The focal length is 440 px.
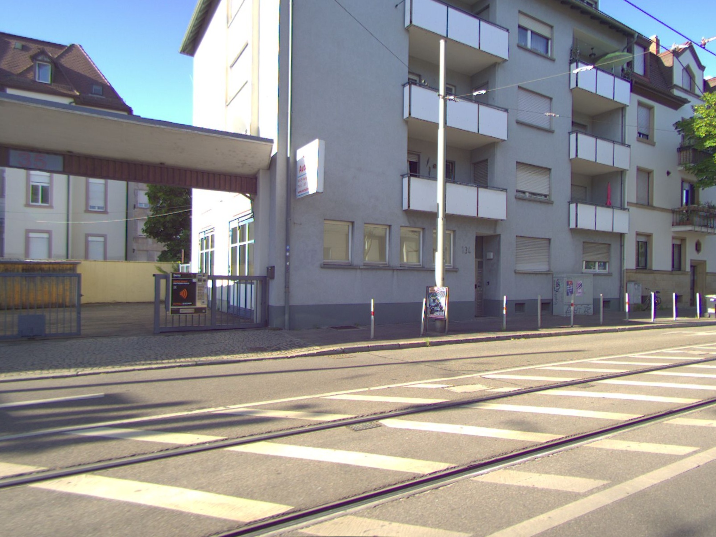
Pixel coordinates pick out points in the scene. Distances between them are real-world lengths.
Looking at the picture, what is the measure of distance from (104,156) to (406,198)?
8.54 metres

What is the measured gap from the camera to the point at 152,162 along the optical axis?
11.2 m

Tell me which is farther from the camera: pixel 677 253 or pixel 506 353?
pixel 677 253

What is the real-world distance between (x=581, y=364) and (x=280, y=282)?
7.57 m

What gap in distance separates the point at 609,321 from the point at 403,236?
27.0 feet

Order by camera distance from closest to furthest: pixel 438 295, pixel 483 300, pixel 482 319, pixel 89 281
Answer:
pixel 438 295 → pixel 482 319 → pixel 483 300 → pixel 89 281

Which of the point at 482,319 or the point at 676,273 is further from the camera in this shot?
the point at 676,273

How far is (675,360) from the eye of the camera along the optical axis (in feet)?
27.4

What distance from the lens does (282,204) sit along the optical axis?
1225 centimetres

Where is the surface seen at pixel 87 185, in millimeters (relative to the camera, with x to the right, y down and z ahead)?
(-19010, -5628, 30458)

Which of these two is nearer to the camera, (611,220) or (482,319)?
(482,319)

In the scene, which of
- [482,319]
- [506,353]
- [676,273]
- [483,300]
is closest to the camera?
[506,353]

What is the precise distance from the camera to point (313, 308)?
1271 cm

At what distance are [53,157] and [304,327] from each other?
7.25 meters

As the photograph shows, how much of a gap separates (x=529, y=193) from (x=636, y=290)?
8.42 m

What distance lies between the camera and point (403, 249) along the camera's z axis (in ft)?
62.7

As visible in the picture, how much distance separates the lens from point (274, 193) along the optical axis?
12175 millimetres

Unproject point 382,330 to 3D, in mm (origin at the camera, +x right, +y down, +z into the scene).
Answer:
(666, 1595, 11924)

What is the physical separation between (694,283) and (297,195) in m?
25.1

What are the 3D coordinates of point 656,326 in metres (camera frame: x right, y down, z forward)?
(9.85, 1.85, 14.83)

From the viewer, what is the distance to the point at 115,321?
12790 mm

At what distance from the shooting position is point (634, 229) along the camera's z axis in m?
22.1

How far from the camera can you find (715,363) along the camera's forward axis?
8.04 m
